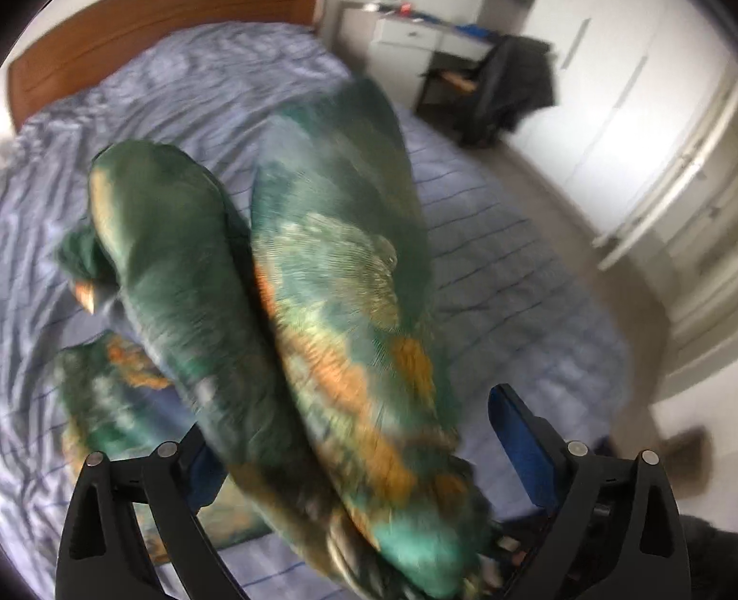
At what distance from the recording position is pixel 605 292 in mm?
1364

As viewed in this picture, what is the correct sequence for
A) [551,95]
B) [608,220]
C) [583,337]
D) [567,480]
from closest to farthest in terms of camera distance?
[567,480], [583,337], [551,95], [608,220]

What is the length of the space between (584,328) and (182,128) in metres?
0.896

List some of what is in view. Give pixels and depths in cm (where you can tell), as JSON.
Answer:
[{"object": "white desk", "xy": [412, 30]}, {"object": "wooden headboard", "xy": [135, 30]}, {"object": "blue-grey checked cover", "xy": [493, 275], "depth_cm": 40.1}]

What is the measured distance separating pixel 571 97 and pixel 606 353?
6.056 ft

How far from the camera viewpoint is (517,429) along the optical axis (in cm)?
7.7

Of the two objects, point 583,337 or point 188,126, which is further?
point 188,126

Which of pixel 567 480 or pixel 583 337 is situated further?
pixel 583 337

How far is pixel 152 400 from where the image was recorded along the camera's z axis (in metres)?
0.210

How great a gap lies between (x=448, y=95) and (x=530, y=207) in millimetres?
1164

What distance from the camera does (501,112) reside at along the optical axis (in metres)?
1.410

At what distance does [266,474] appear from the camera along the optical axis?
0.067 meters

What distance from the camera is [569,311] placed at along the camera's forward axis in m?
0.391

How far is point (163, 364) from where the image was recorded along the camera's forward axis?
0.063 m

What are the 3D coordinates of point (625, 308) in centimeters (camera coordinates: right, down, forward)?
(161.6, 4.5, 134.3)

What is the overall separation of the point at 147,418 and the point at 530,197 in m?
2.015

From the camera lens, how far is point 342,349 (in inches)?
3.11

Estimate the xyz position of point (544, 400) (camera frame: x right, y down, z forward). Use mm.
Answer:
(223, 127, 315)
